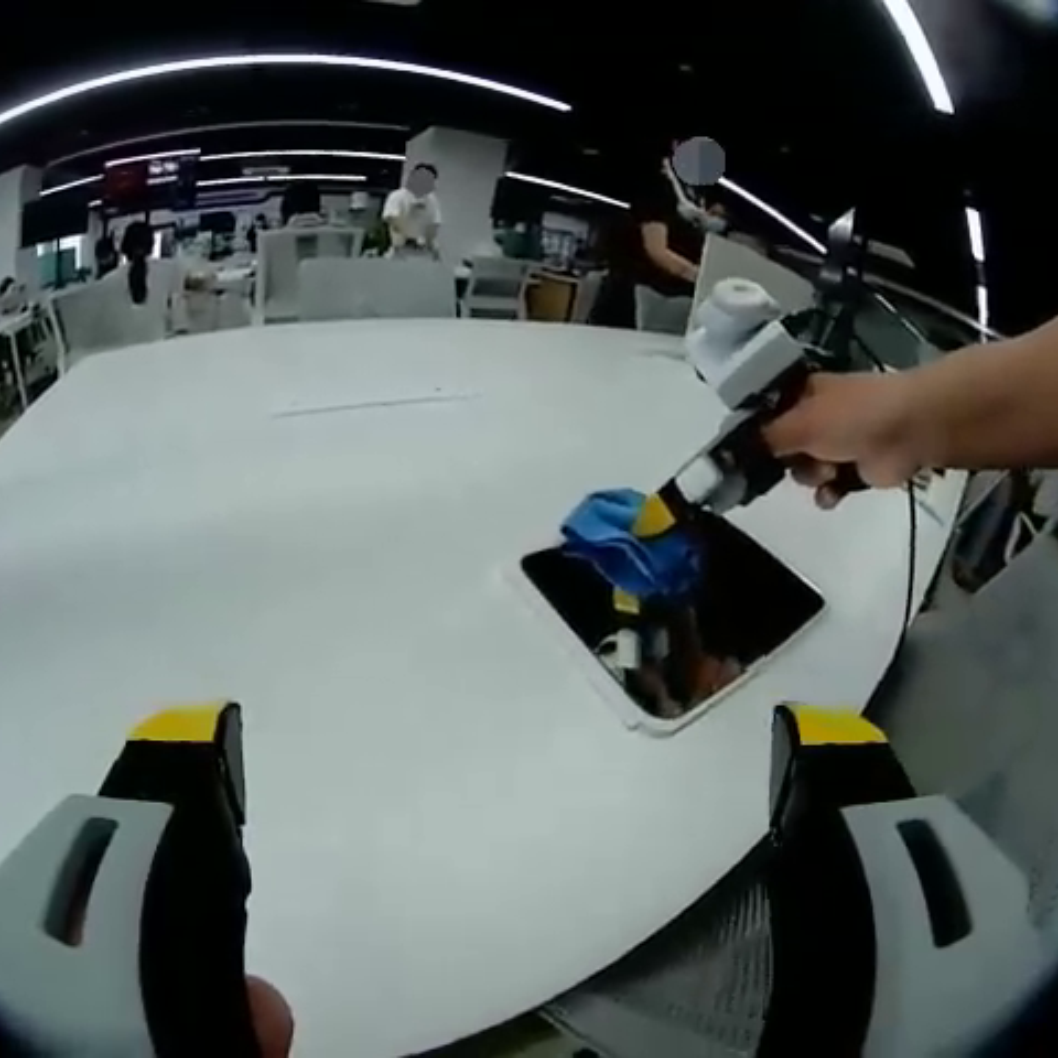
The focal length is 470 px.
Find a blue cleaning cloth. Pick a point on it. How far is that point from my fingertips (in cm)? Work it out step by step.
Where the fingertips would meet: pixel (492, 705), depth ~ 12.4 cm
Blue cleaning cloth: pixel (655, 567), depth ~ 32.4 cm
Ahead = object depth - fingertip depth = 32.4 - 12.4 = 20.0 cm
Right of the fingertips ~ 11.4 cm
Down from the fingertips ~ -2.0 cm
Total distance = sqrt(ahead**2 + right**2 + down**2) = sqrt(20.0**2 + 11.4**2 + (-2.0)**2) = 23.1 cm
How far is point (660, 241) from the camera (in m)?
1.452
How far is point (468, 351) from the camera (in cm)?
91.8
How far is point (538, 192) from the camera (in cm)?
390.1
